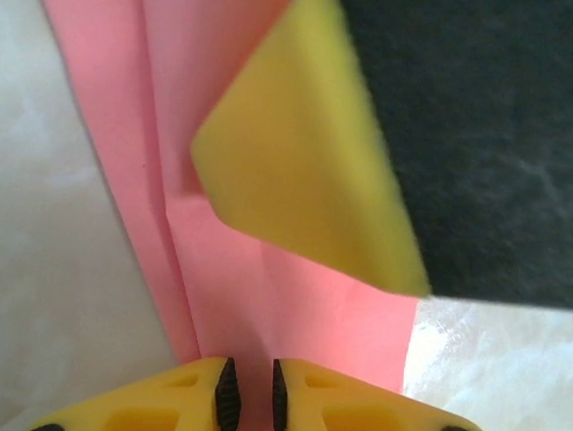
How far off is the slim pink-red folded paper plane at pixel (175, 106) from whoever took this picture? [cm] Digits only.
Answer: 8.7
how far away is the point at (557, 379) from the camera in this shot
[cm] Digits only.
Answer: 12.5
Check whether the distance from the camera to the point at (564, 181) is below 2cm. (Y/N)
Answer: N
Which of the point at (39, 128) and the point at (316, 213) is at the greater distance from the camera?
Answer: point at (39, 128)
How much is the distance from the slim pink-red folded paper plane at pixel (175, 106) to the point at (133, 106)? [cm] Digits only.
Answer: 0.8
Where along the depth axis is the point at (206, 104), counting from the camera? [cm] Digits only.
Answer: 9.0
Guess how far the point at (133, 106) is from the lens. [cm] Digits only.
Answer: 8.5
